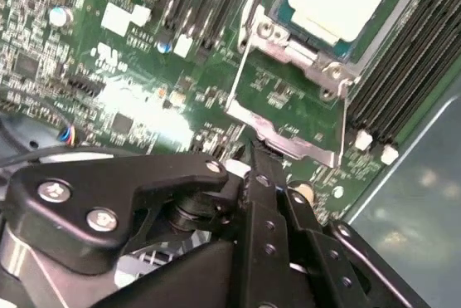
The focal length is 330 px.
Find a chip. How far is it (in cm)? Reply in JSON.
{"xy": [26, 65], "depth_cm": 18.1}
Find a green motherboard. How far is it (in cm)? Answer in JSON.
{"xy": [95, 56], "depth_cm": 18.1}
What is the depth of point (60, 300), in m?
0.06
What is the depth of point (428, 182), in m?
0.20
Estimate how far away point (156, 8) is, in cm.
16.4
